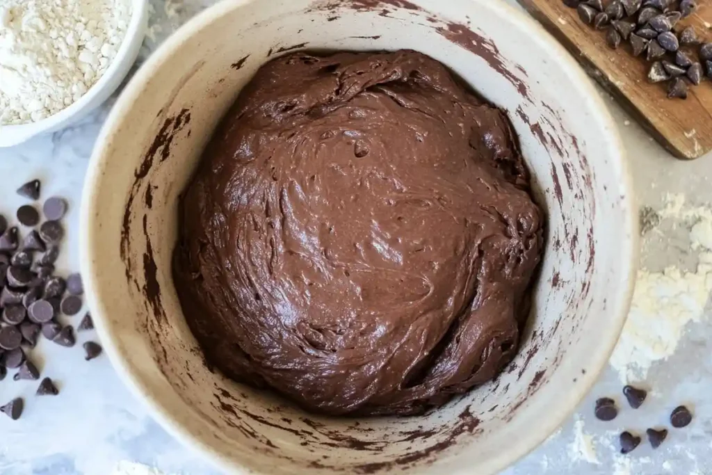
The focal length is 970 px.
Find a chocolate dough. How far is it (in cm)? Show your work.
Pixel: (358, 236)
Edges: (347, 412), (373, 53)
Size in pixels = sqrt((373 - 347)^2 + (412 - 53)^2) = 360 px
Physical size: about 14.0 cm
Distance = focal length * physical size / size in pixels = 970 * 14.0 / 360 = 37.7 cm
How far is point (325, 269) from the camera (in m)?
0.38
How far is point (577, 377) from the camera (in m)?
0.34
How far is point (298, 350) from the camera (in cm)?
38.0
